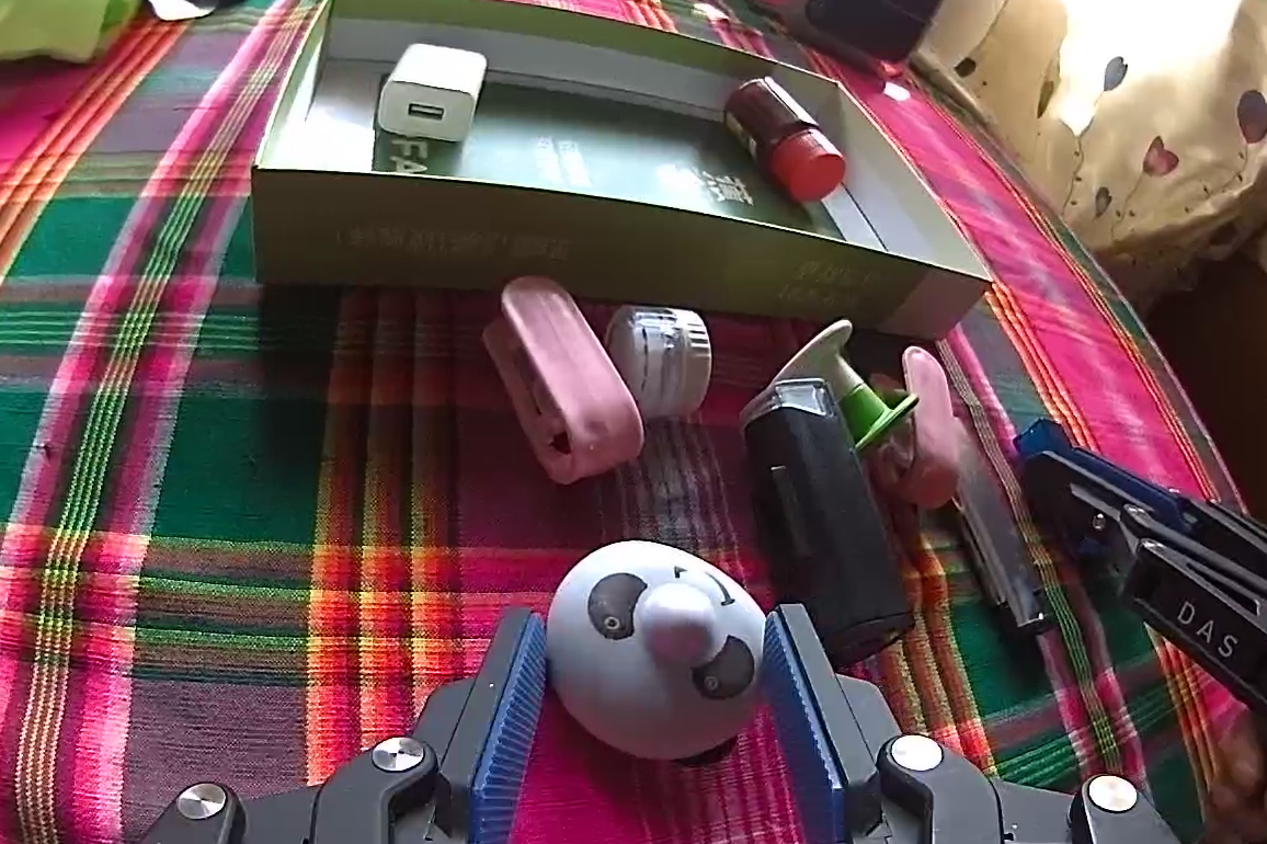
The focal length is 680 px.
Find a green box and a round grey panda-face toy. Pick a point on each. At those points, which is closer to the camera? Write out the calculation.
Green box: at (598, 172), depth ≈ 22.9 cm
Round grey panda-face toy: at (653, 637), depth ≈ 10.9 cm
Depths: 10.9 < 22.9
Answer: round grey panda-face toy
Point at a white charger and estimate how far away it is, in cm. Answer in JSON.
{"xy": [429, 98], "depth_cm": 19.6}
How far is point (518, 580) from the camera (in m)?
0.137
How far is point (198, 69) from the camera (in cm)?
19.9
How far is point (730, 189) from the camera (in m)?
0.255
